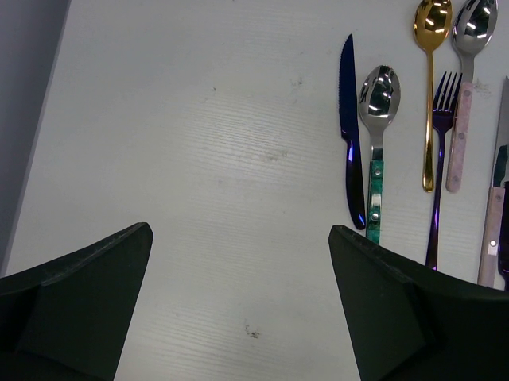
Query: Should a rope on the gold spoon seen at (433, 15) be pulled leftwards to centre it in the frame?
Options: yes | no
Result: yes
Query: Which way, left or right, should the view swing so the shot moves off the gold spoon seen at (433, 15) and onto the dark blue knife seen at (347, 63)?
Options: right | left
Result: left
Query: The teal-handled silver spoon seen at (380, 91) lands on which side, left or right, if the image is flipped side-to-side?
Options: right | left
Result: left
